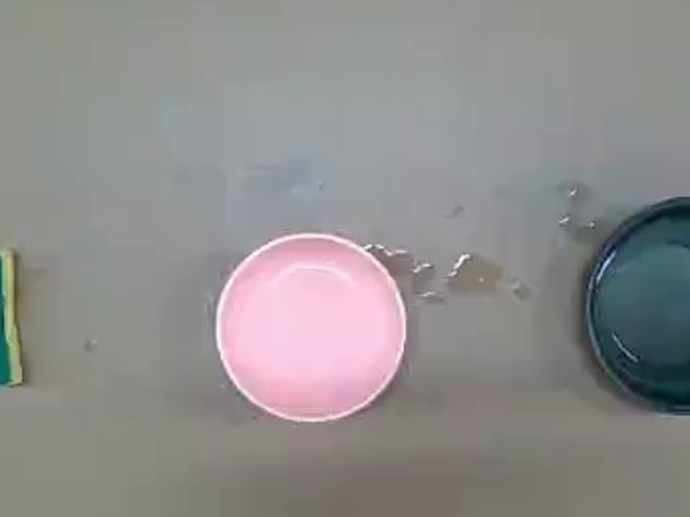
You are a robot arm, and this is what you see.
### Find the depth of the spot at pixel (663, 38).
0.595 m

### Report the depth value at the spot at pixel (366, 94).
0.596 m

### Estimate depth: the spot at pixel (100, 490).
0.602 m

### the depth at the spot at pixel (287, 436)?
0.601 m

